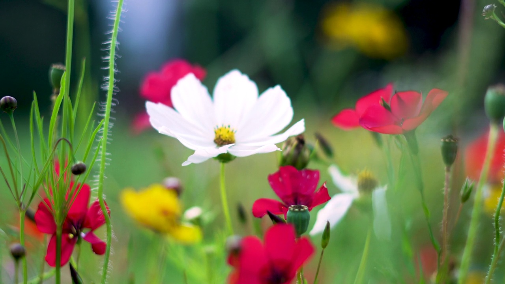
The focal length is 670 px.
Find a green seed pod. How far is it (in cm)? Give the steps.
Location: (299, 218)
Edge pixels: (296, 205), (301, 234)
Size in pixels = √((301 − 296)² + (234 − 205)²) = 29 px
Actual size ≈ 1.1 cm
Depth = focal length × actual size / size in pixels = 670 × 1.1 / 29 = 25.4 cm
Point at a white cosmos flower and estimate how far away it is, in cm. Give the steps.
Location: (225, 117)
Edge pixels: (148, 114), (303, 120)
Size in pixels = √((303 − 148)² + (120 − 114)²) = 155 px
Actual size ≈ 7.4 cm
Depth = focal length × actual size / size in pixels = 670 × 7.4 / 155 = 32.0 cm
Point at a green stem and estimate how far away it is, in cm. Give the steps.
Location: (477, 204)
Edge pixels: (461, 283), (495, 124)
Size in pixels = √((495 − 461)² + (283 − 124)²) = 163 px
Actual size ≈ 6.9 cm
Depth = focal length × actual size / size in pixels = 670 × 6.9 / 163 = 28.4 cm
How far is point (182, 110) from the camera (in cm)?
31.8
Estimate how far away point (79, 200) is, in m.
0.273
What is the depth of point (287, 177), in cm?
27.1
